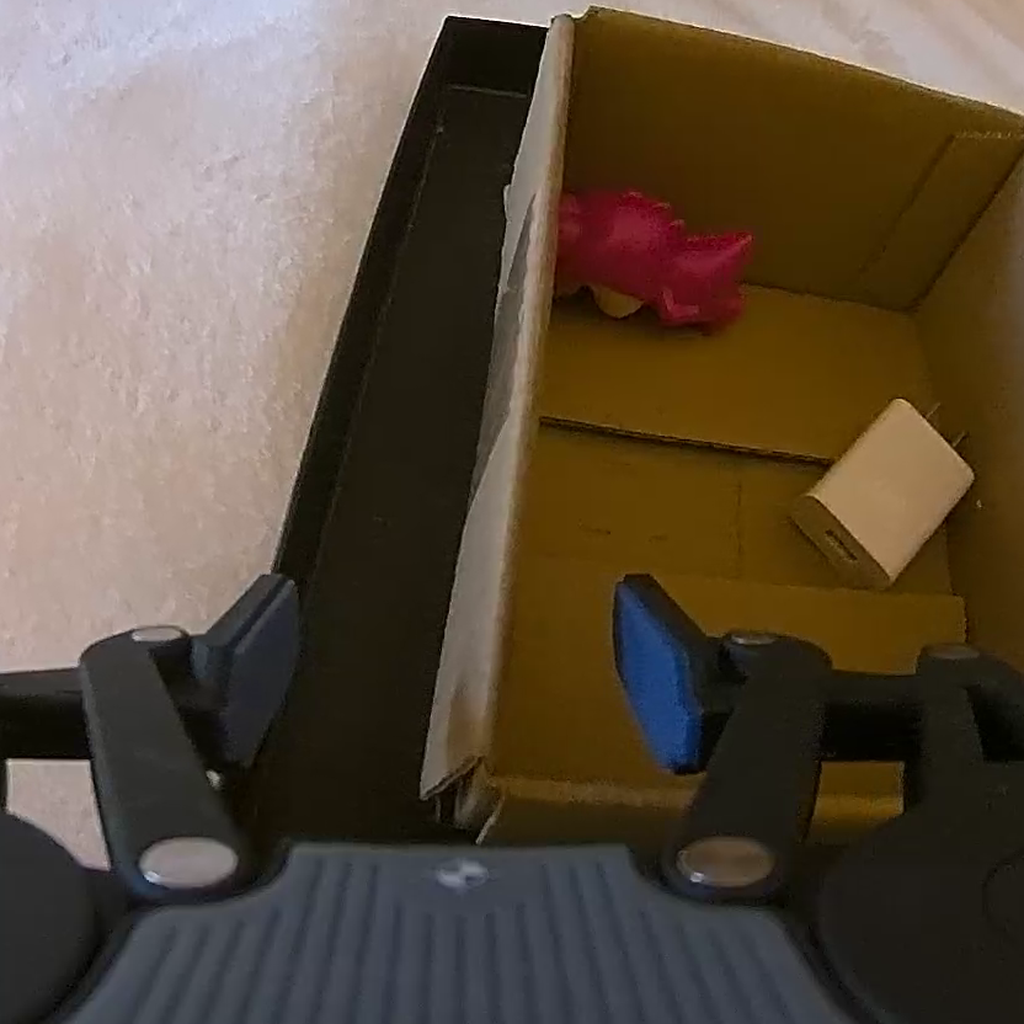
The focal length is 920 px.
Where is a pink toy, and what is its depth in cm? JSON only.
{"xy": [622, 241], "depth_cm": 24.9}
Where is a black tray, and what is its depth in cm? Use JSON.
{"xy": [328, 774], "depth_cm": 20.4}
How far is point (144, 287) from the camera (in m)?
0.29
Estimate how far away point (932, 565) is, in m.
0.23
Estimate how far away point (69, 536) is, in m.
0.24
